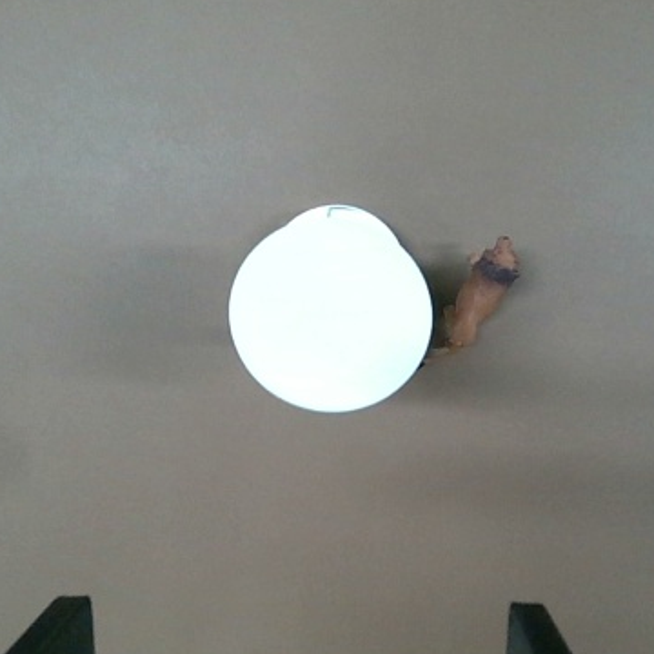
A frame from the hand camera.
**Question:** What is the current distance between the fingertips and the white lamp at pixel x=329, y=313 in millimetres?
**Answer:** 259 millimetres.

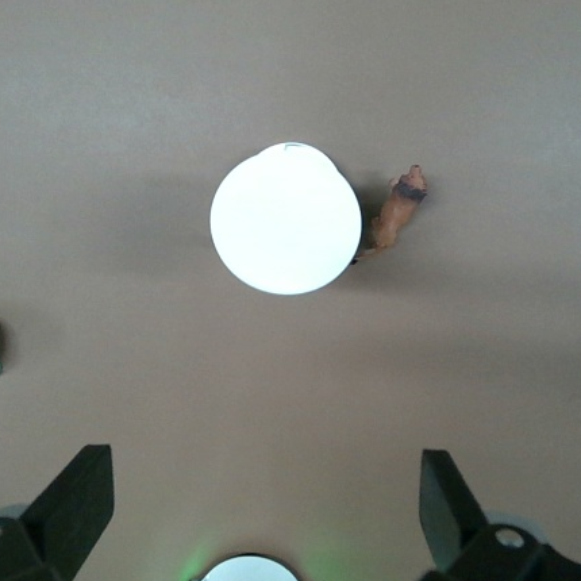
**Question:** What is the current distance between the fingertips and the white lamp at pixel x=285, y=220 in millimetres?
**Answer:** 263 millimetres.

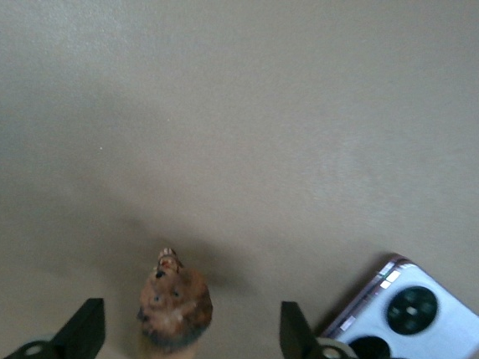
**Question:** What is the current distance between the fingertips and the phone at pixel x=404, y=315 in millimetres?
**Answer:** 128 millimetres.

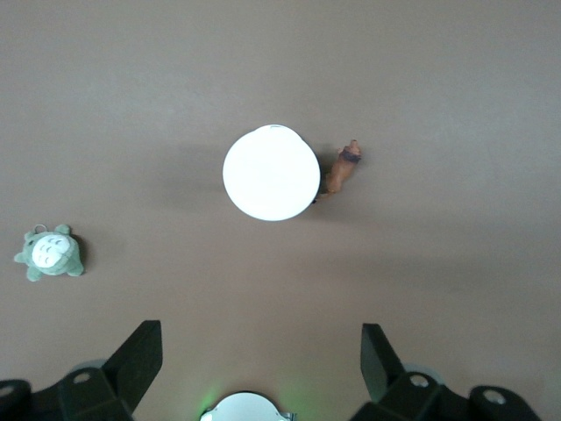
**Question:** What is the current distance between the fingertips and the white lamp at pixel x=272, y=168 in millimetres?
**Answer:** 271 millimetres.

